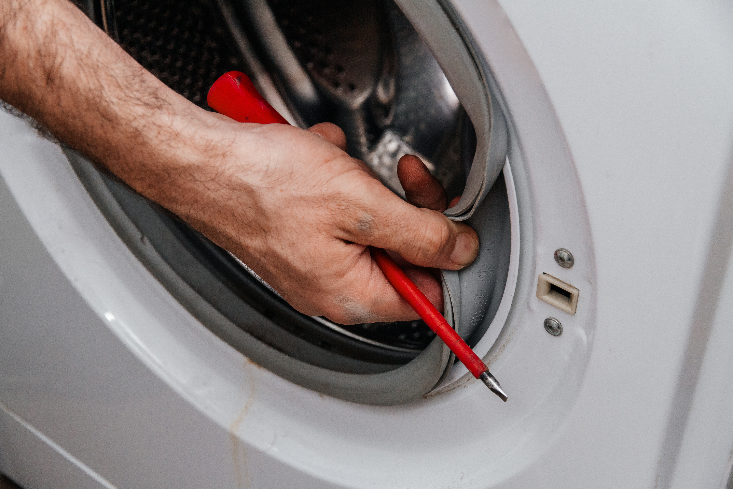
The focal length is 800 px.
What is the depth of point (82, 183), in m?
0.413
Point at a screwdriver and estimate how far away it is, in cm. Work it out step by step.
Position in the image: (262, 112)
Endpoints: (220, 77), (505, 399)
Span in the image = √((505 - 220)² + (399 - 77)²) = 430 px
Actual span ≈ 19.5 cm
Distance = focal length · actual span / span in the image = 800 · 19.5 / 430 = 36.3 cm
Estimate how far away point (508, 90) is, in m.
0.282
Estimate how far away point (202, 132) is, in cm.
33.6
